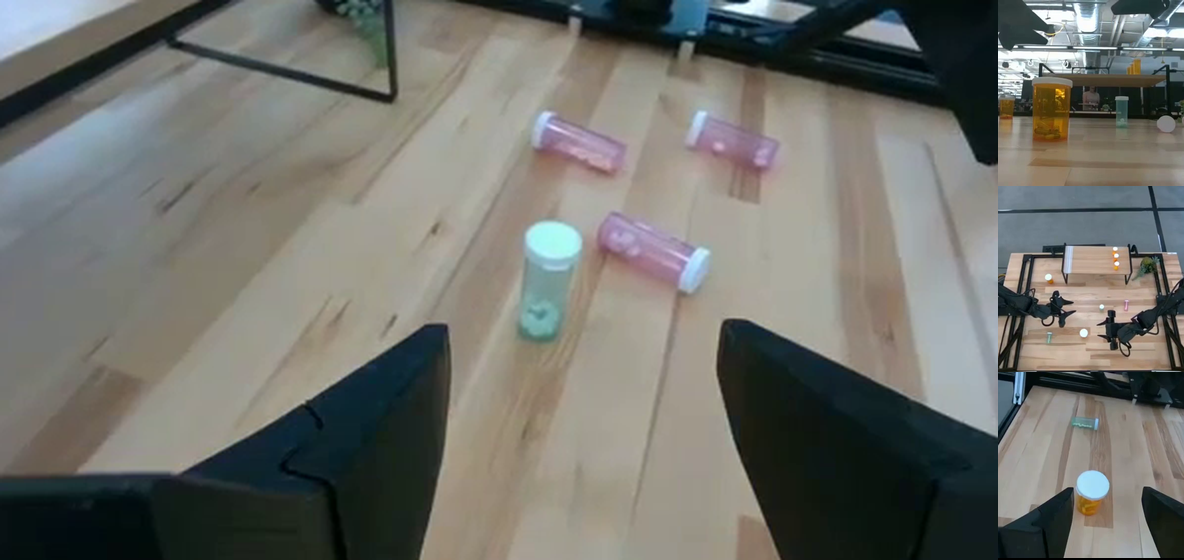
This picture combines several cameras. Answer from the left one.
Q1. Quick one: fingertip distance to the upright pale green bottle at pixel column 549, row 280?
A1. Around 189 mm to the upright pale green bottle at pixel column 549, row 280.

